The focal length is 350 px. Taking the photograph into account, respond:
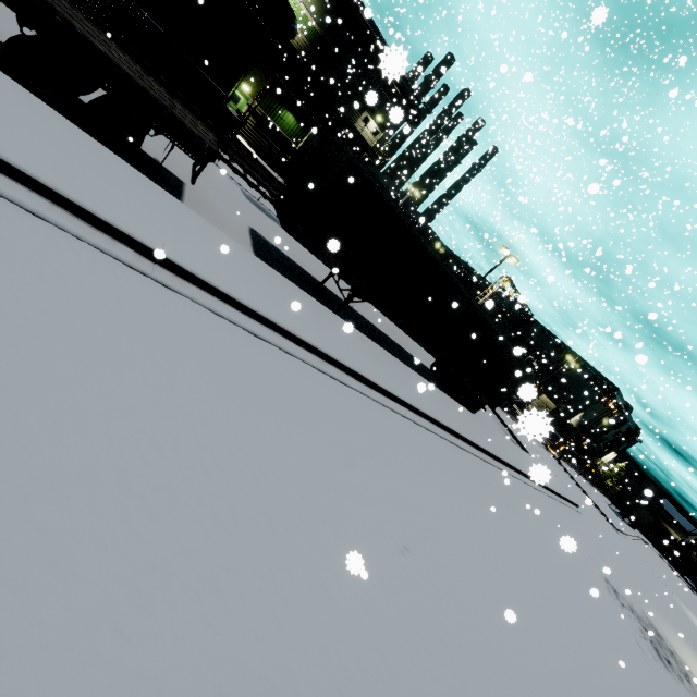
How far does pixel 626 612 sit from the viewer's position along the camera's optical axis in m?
13.4

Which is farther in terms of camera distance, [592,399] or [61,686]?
[592,399]

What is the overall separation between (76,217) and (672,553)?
382 ft

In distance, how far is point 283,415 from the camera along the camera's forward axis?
17.5 ft

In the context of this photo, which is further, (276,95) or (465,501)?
(276,95)

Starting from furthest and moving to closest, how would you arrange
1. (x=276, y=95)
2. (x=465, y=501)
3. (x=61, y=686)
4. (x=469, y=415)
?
(x=276, y=95) > (x=469, y=415) > (x=465, y=501) > (x=61, y=686)

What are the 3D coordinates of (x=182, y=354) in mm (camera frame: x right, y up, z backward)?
(-2171, -78, -4555)

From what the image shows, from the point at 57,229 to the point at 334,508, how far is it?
16.7ft

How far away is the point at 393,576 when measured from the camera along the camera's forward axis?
4.62 meters

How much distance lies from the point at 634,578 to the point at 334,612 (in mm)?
27455

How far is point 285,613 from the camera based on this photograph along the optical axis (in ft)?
10.3

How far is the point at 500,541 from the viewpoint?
28.0ft

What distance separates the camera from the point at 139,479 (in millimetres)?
3002

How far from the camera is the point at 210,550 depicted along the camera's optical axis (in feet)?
9.95

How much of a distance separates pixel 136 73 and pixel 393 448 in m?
9.94

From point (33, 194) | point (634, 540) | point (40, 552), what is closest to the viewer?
point (40, 552)

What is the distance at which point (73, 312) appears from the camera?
3705 millimetres

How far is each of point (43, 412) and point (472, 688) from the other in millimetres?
5582

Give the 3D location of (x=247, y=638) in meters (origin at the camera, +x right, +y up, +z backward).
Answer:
(-0.80, -2.31, -2.77)

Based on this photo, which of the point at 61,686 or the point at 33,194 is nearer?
the point at 61,686

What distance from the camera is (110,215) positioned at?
16.4ft

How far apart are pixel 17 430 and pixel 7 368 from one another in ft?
1.96

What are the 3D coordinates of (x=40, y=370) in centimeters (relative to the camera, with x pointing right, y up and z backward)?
(-267, -19, -302)
